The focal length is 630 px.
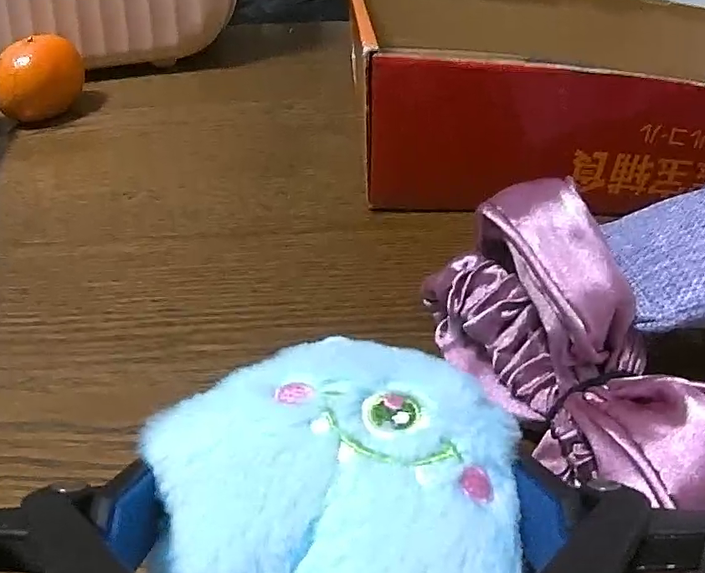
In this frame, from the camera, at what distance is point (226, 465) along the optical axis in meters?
0.120

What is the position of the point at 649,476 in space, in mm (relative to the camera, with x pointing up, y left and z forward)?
(-39, -62, 115)

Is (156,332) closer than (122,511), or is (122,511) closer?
(122,511)

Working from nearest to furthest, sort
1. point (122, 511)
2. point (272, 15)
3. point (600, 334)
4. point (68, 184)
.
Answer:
point (122, 511)
point (600, 334)
point (68, 184)
point (272, 15)

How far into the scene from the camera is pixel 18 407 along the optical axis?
0.590 ft

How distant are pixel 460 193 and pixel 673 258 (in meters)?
0.118

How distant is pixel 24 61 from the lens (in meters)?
0.334

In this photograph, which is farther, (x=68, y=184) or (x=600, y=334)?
(x=68, y=184)

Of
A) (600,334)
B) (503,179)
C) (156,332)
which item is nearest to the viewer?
(600,334)

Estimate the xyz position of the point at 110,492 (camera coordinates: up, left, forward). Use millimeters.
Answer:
(-38, 45, 106)

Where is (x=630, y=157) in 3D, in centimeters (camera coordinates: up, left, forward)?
(5.7, -12.2, 25.4)

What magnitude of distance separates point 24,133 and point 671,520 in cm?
39.1

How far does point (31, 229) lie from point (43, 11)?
0.218 m

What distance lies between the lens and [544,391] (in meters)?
0.162

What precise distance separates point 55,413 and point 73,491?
0.291 feet

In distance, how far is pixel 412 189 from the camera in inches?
10.44

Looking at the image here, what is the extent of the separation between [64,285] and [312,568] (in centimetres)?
17.2

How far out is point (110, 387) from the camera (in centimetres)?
18.9

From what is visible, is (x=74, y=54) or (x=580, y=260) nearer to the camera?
(x=580, y=260)

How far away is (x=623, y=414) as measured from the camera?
132 mm

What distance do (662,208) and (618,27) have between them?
0.321 meters

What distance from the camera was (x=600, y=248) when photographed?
0.490ft

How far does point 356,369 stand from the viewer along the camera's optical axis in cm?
14.1
